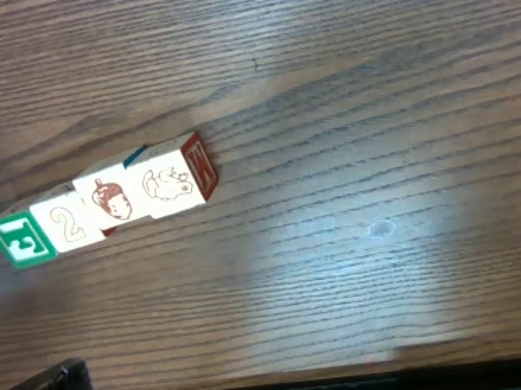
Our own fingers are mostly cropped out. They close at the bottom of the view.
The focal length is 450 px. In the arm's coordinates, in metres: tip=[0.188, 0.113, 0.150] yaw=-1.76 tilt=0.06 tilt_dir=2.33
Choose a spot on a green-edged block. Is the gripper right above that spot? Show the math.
Green-edged block: at (16, 233)
Going straight down, the gripper lands at: (321, 144)
Error right in the picture ≈ -0.160 m
Error up in the picture ≈ -0.043 m
Picture right, in the arm's axes = (cos(yaw), sin(yaw)) = (cos(-1.76), sin(-1.76)) = (-0.188, -0.982)
Picture up, in the arm's axes = (-sin(yaw), cos(yaw)) = (0.982, -0.188)
Move = error right * picture right + error up * picture up = -0.160 * (-0.188, -0.982) + (-0.043) * (0.982, -0.188) = (-0.012, 0.165) m
New position = tip + move = (0.188, 0.113) + (-0.012, 0.165) = (0.176, 0.278) m
Distance to move = sqrt((-0.012)^2 + 0.165^2) = 0.165 m
Lined up (within 0.02 m)? 0.165 >= 0.02, so no
